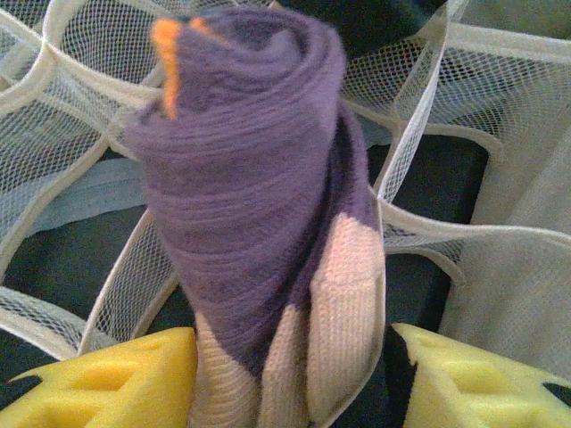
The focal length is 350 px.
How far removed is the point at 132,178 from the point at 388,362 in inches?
5.90

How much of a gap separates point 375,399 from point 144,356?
11.6cm

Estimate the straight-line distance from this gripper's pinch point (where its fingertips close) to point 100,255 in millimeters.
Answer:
117

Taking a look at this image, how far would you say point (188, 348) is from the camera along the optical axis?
9.3 centimetres

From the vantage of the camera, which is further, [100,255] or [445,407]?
[100,255]

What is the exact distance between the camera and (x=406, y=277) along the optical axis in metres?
0.167

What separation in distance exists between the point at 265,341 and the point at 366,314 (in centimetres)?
2.5

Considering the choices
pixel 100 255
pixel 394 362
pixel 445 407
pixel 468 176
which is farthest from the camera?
pixel 468 176

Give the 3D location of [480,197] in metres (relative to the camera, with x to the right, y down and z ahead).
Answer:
(0.104, -0.009, 0.183)

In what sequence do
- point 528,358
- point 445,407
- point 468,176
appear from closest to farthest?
point 445,407
point 528,358
point 468,176

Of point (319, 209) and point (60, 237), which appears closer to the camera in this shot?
point (319, 209)

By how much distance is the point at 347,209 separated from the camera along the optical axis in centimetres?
8.0

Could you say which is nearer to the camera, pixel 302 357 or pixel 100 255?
pixel 302 357

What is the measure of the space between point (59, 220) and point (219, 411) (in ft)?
0.437

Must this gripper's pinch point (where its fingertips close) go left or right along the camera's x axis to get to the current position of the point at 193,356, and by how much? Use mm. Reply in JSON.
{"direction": "left", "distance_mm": 25}

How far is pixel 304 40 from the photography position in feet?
0.246

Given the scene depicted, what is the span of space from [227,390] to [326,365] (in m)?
0.026

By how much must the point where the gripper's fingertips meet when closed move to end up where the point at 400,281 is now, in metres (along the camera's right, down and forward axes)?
(0.056, -0.003, 0.073)

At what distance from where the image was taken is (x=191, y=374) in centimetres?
9.5

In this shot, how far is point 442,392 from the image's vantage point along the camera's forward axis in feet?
0.194

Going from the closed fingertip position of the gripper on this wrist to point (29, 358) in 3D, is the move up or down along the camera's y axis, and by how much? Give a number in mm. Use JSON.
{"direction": "down", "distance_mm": 28}

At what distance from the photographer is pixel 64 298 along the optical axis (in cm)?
16.1

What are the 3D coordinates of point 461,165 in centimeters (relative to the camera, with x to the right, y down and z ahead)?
(9.9, -2.7, 19.2)

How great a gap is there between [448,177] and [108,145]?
0.181 m

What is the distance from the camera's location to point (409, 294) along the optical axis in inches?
6.50

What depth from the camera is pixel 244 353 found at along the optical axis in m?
0.085

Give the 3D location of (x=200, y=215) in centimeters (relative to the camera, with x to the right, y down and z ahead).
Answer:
(-1.7, 0.0, 7.3)
